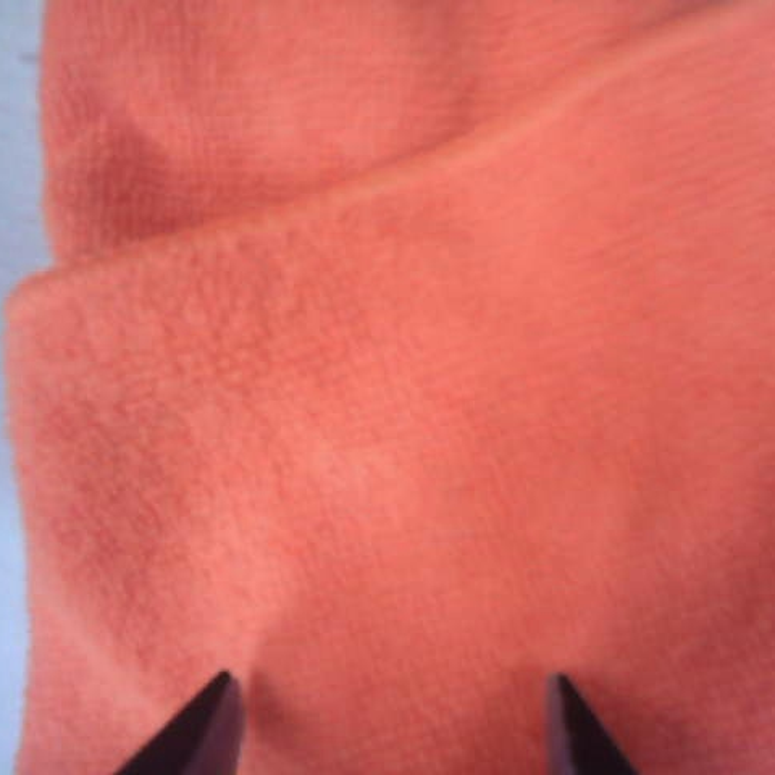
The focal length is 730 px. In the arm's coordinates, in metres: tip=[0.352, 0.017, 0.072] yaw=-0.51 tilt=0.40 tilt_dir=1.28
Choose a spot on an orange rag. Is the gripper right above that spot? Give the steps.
Orange rag: pixel (472, 347)
Where the gripper would land: (405, 641)
Gap right in the image ≈ 0.008 m
Gap up in the image ≈ 0.043 m
Image right, in the arm's axes = (cos(yaw), sin(yaw)) = (cos(-0.51), sin(-0.51)) = (0.873, -0.488)
Image up, in the arm's axes = (-sin(yaw), cos(yaw)) = (0.488, 0.873)
Move = gap right * image right + gap up * image up = 0.008 * (0.873, -0.488) + 0.043 * (0.488, 0.873) = (0.028, 0.034) m
Goal = tip + move = (0.352, 0.017) + (0.028, 0.034) = (0.380, 0.051) m
Distance to move = sqrt(0.028^2 + 0.034^2) = 0.044 m
Lined up (within 0.02 m)? 0.044 >= 0.02, so no
